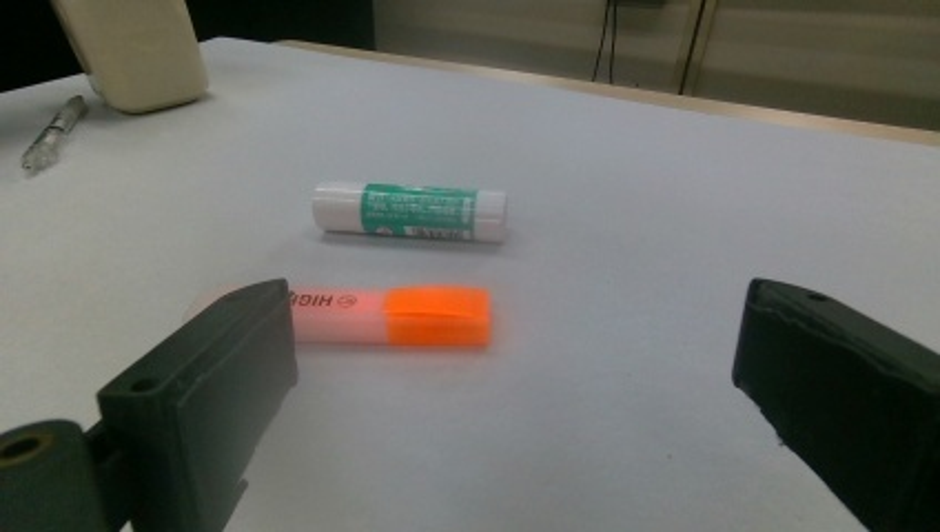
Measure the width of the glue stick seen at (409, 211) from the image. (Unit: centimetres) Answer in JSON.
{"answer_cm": 2.4}
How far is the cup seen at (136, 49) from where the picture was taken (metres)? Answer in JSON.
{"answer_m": 0.370}
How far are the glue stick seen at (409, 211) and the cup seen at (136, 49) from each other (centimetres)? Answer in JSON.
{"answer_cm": 30.1}
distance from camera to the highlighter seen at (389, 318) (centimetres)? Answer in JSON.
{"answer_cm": 18.3}
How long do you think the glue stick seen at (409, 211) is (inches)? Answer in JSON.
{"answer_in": 3.8}
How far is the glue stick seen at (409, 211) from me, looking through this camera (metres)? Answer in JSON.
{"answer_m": 0.234}
